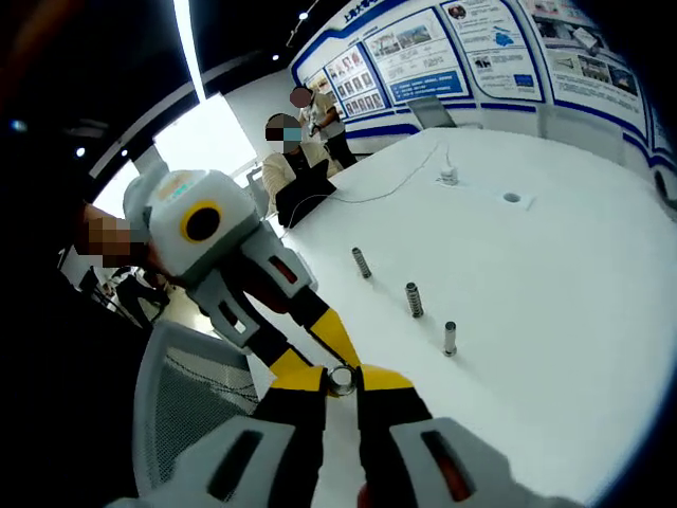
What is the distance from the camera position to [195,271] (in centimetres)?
12.5

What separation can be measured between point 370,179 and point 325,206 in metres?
0.180

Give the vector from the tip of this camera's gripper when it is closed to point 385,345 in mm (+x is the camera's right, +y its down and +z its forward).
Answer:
(50, 43, 138)

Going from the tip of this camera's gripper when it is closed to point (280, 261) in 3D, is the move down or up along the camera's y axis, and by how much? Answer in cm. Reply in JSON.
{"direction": "up", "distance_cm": 6.2}

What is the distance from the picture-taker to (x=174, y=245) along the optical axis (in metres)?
0.100

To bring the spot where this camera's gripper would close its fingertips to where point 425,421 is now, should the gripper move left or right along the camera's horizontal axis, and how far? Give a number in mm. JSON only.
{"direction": "right", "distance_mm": 21}

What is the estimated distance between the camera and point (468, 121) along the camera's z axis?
5.428ft

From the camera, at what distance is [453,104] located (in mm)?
1642

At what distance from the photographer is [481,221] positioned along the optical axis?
0.349 metres

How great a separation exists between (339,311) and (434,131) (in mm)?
1056

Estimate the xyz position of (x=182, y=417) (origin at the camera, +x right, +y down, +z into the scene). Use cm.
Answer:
(-21.2, 20.6, 18.1)

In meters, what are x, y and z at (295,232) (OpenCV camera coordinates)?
(-0.132, -0.084, 0.611)

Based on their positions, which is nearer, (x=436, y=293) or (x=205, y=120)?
(x=436, y=293)

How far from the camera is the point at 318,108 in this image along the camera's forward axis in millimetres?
2056

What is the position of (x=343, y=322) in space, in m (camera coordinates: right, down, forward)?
(0.001, 0.088, 0.318)

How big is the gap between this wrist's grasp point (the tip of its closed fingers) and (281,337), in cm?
4.7

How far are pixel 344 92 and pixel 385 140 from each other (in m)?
1.090

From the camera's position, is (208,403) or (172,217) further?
(208,403)

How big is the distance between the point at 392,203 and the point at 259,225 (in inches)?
16.50

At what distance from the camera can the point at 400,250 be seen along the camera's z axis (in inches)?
15.07

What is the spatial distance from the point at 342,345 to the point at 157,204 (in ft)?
0.458

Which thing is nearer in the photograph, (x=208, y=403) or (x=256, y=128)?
(x=208, y=403)

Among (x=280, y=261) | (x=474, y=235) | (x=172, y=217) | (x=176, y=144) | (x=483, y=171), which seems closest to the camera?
(x=172, y=217)

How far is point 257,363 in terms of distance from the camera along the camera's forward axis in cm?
31.3

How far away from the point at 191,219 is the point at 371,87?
128.83 inches

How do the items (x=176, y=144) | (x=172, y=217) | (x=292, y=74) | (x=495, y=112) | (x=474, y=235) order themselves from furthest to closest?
(x=292, y=74), (x=176, y=144), (x=495, y=112), (x=474, y=235), (x=172, y=217)

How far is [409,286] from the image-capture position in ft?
0.814
